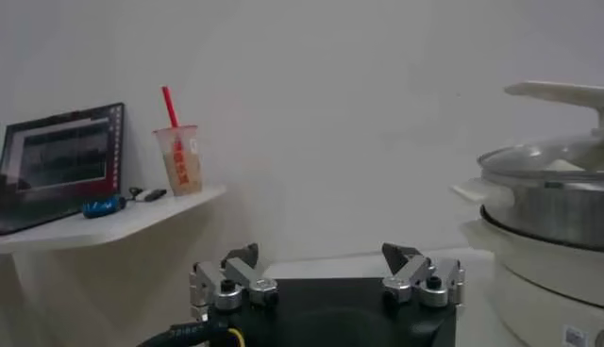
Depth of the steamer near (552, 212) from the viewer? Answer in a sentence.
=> The steamer near (552, 212) sits about 28.6 cm away.
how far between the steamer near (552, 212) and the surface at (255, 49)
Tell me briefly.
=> Looks like 61.9 cm.
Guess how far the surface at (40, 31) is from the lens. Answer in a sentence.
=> It's roughly 78.8 cm from the lens.
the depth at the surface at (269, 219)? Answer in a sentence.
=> It's roughly 75.8 cm from the lens.
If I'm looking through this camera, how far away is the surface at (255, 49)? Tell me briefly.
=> 69.2 cm.
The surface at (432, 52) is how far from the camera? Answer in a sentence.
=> It's 62.3 cm away.
